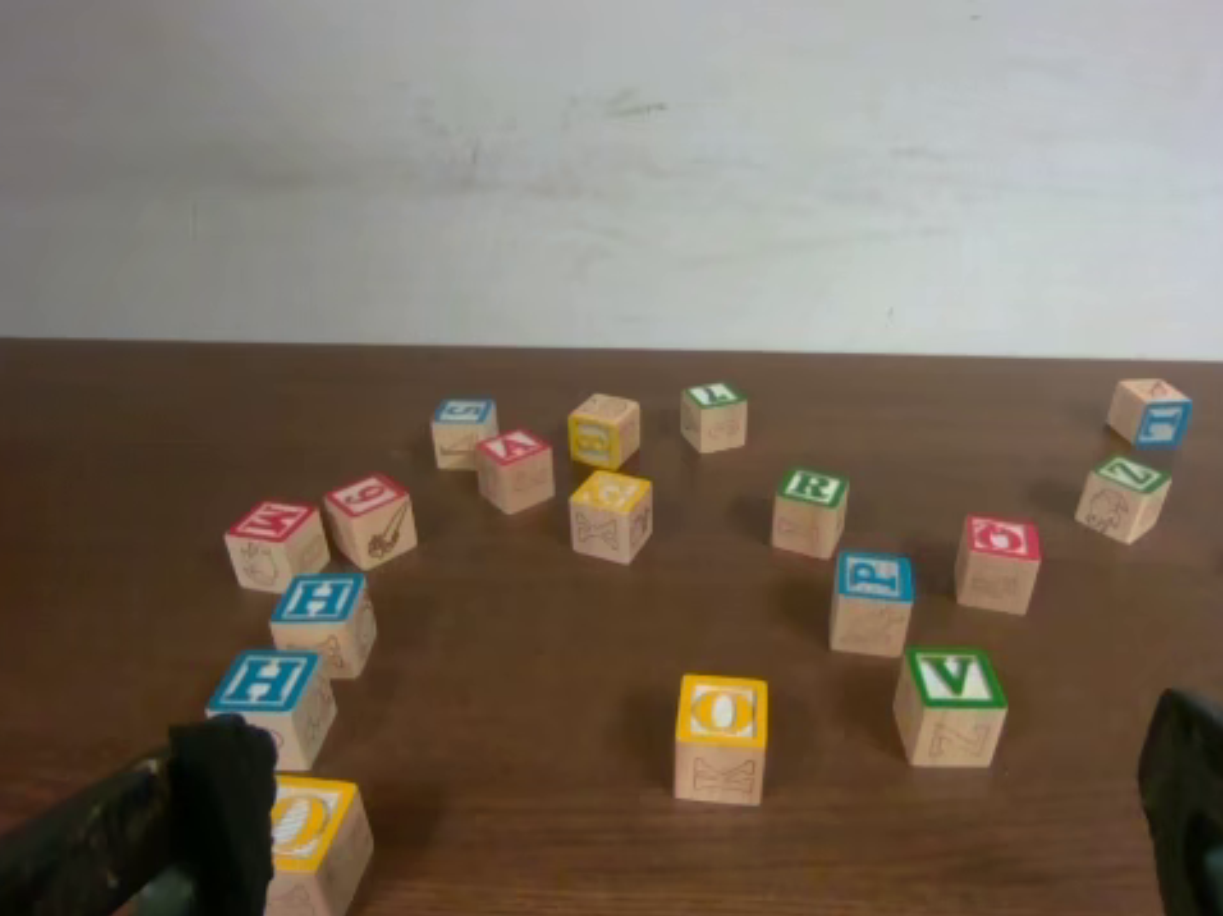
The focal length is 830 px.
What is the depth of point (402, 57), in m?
0.533
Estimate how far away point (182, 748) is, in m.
0.080
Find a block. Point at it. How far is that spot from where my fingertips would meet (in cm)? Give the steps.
Where the fingertips would meet: pixel (672, 757), depth ~ 9.5 cm
Block: pixel (722, 720), depth ~ 28.2 cm
Ahead = object depth - fingertip depth = 28.2 - 9.5 = 18.7 cm
Right of the fingertips ~ 1.5 cm
Down from the fingertips ~ 5.4 cm
Total distance = sqrt(ahead**2 + right**2 + down**2) = sqrt(18.7**2 + 1.5**2 + 5.4**2) = 19.5 cm
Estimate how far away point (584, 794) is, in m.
0.291
